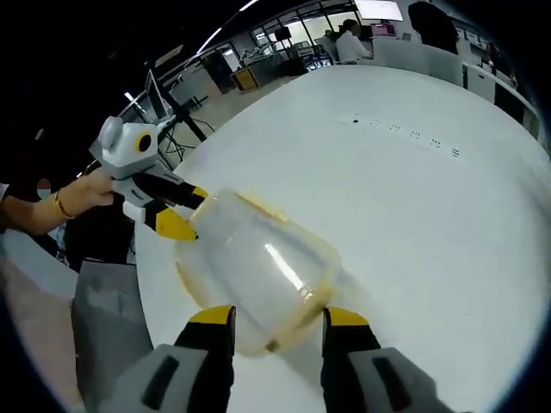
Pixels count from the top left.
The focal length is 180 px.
From where this photo was taken, how far away is the point at 269,126? About 0.429 meters from the camera.
From where this photo was taken, how far away is the point at 296,132? About 0.361 meters from the camera.
From where this photo was taken, how far away is the point at 140,107? About 3.573 meters from the camera.
From where this photo was taken, how far away is the point at 298,368? About 0.138 meters from the camera.
From where this photo was taken, how far away is the point at 259,94? About 3.213 meters from the camera.
From where this photo was taken, how far away is the point at 340,263? About 0.184 meters from the camera.
What's the camera depth reading for the point at 253,82? It's roughly 3.526 meters from the lens.
I'd like to know the distance between the point at 140,107 and the point at 340,263. Straight line: 6.532 meters.
